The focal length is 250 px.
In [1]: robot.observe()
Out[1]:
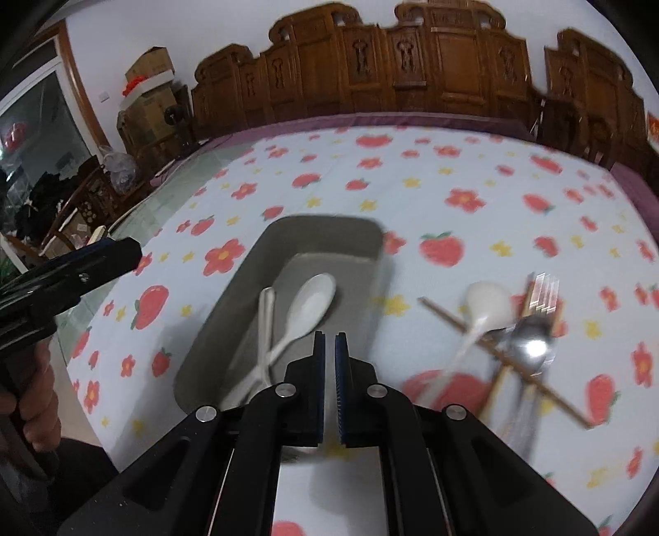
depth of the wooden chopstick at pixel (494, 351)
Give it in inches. 6.7
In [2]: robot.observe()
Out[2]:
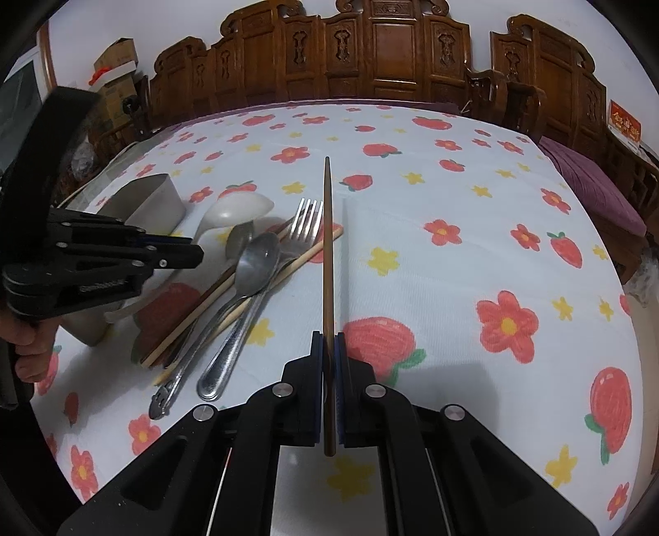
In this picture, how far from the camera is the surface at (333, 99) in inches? 37.6
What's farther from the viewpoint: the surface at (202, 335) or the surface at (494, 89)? surface at (494, 89)
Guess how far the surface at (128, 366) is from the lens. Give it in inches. 5.9
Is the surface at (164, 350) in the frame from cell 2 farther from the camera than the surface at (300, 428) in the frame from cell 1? yep
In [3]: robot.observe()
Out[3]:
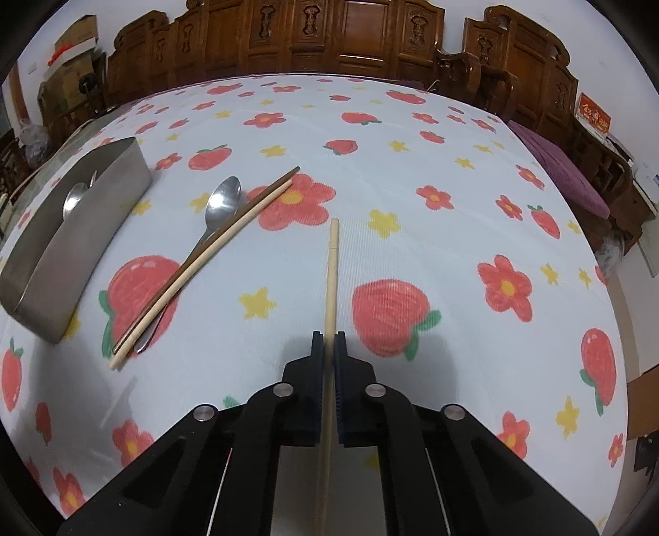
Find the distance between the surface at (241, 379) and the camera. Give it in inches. 4.6
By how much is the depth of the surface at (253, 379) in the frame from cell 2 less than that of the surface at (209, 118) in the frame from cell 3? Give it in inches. 6.2
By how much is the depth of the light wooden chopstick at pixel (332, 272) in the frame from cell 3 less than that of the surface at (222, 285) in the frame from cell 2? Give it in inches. 1.2
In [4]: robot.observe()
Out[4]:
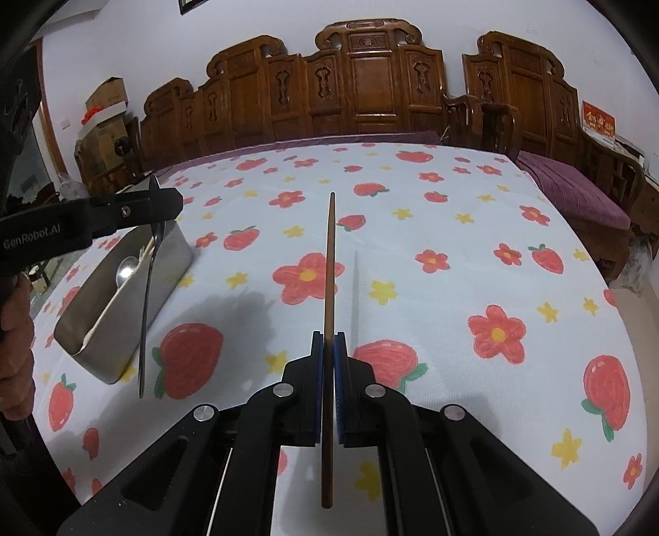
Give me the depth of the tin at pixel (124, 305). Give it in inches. 7.4
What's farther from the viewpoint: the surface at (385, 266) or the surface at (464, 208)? surface at (464, 208)
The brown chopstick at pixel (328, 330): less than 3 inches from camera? nope
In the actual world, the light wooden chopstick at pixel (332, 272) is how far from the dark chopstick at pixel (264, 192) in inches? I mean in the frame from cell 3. 3.6
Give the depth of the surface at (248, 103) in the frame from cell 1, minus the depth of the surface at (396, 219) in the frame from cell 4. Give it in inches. 37.2
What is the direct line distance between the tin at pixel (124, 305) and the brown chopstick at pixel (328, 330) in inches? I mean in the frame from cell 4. 8.2
